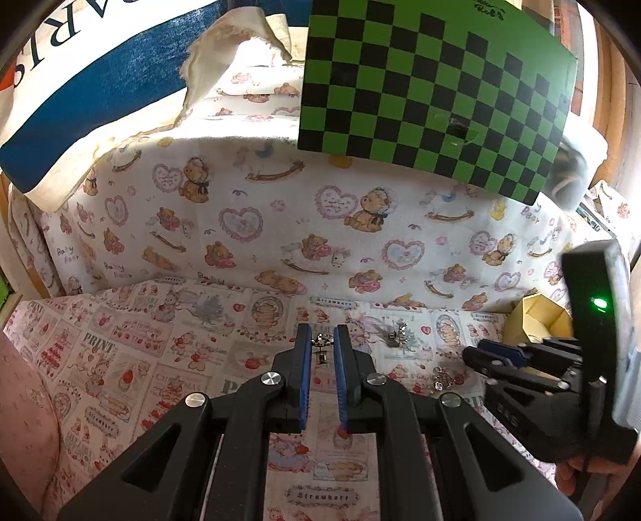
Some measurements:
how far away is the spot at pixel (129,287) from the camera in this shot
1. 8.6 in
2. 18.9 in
1
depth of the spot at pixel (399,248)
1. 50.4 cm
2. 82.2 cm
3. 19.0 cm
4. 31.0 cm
3
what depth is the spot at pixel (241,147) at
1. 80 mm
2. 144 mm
2
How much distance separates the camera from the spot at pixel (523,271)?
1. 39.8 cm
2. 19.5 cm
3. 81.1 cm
2
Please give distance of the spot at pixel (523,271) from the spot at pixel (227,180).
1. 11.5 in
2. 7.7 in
1
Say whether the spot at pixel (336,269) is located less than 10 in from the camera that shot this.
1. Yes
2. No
1
